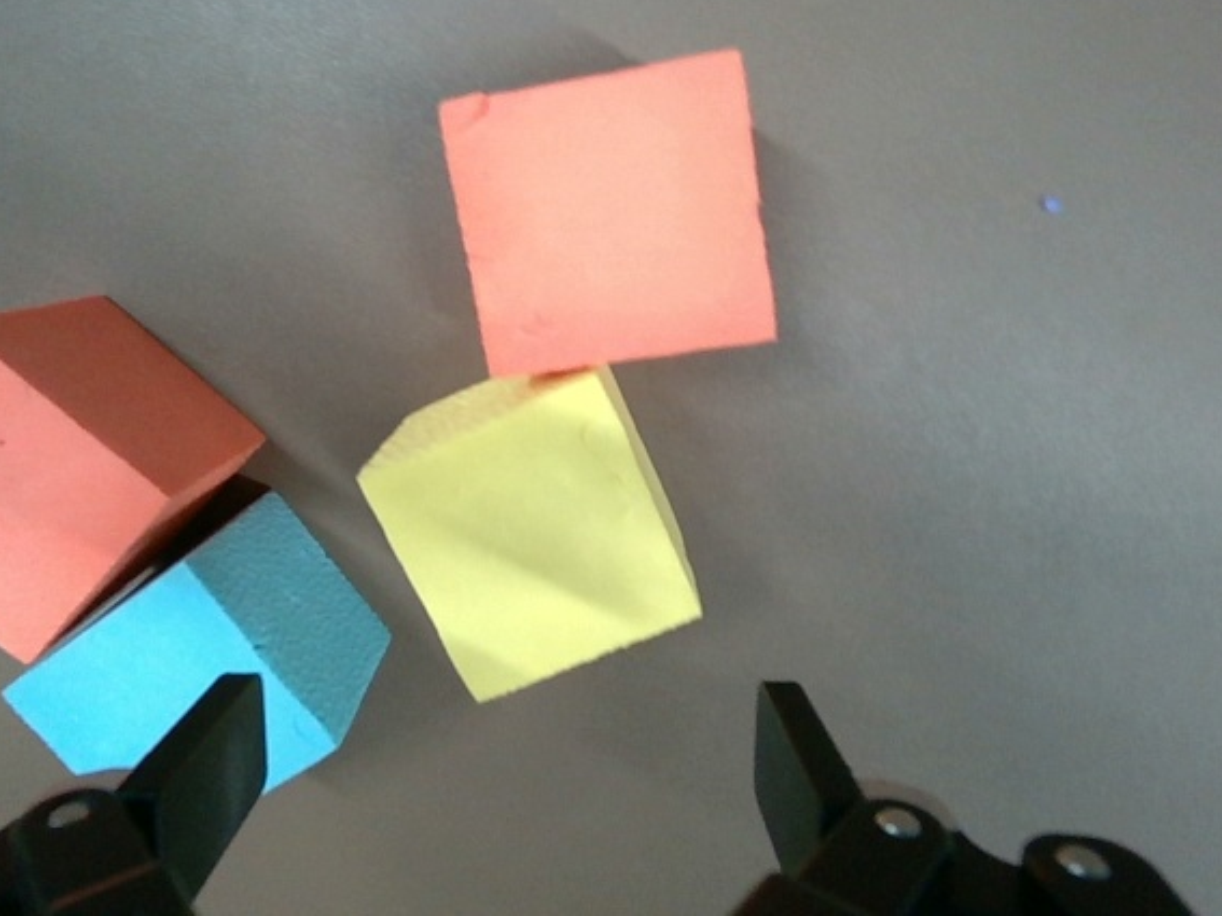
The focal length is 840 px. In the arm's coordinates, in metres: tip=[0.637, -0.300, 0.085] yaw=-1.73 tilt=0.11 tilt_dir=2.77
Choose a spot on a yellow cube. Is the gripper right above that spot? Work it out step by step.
Yellow cube: at (531, 533)
Going straight down, the gripper lands at: (524, 647)
Offset right in the image ≈ 0.002 m
Offset up in the image ≈ 0.029 m
Image right, in the arm's axes = (cos(yaw), sin(yaw)) = (cos(-1.73), sin(-1.73)) = (-0.159, -0.987)
Image up, in the arm's axes = (-sin(yaw), cos(yaw)) = (0.987, -0.159)
Move = offset right × image right + offset up × image up = 0.002 × (-0.159, -0.987) + 0.029 × (0.987, -0.159) = (0.028, -0.007) m
Goal = tip + move = (0.637, -0.300) + (0.028, -0.007) = (0.665, -0.307) m
Distance to move = √(0.028² + (-0.007)²) = 0.029 m
Lined up (within 0.02 m)? 0.029 ≥ 0.02, so no
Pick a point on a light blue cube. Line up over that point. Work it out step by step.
Light blue cube: at (192, 656)
Going straight down, the gripper lands at: (524, 647)
Offset right in the image ≈ -0.080 m
Offset up in the image ≈ -0.002 m
Image right, in the arm's axes = (cos(yaw), sin(yaw)) = (cos(-1.73), sin(-1.73)) = (-0.159, -0.987)
Image up, in the arm's axes = (-sin(yaw), cos(yaw)) = (0.987, -0.159)
Move = offset right × image right + offset up × image up = -0.080 × (-0.159, -0.987) + (-0.002) × (0.987, -0.159) = (0.011, 0.079) m
Goal = tip + move = (0.637, -0.300) + (0.011, 0.079) = (0.648, -0.221) m
Distance to move = √(0.011² + 0.079²) = 0.080 m
Lined up already (within 0.02 m)? 0.080 ≥ 0.02, so no
